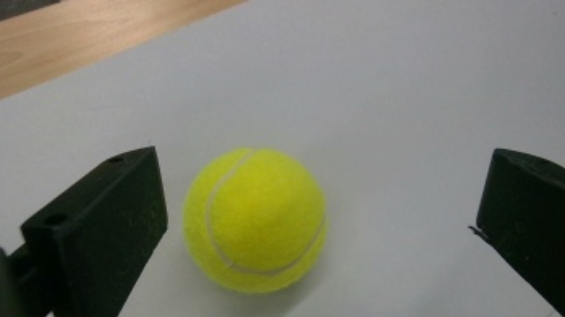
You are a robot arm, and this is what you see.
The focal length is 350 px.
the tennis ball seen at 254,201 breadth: 6.1 centimeters.
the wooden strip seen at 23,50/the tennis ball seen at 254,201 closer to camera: The tennis ball.
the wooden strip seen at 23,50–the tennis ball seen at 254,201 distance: 25.8 centimeters.
